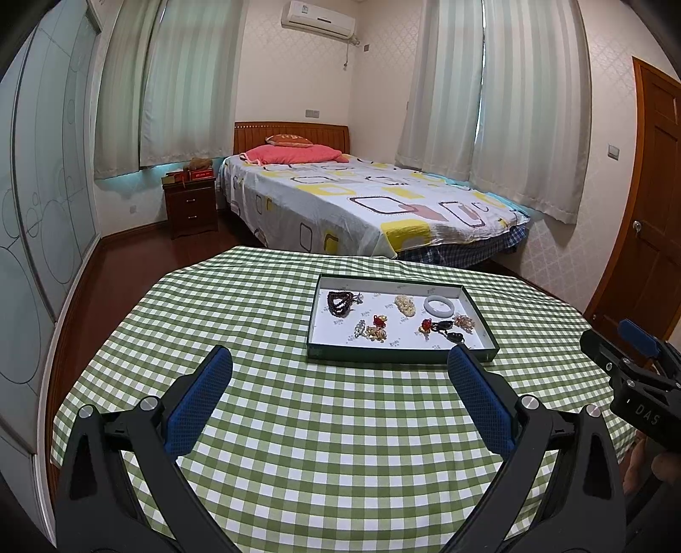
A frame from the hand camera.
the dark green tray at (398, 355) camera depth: 0.38 m
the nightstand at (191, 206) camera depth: 1.88 m
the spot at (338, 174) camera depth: 1.62 m
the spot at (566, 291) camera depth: 1.34 m
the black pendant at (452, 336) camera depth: 0.45 m
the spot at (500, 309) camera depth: 0.55 m
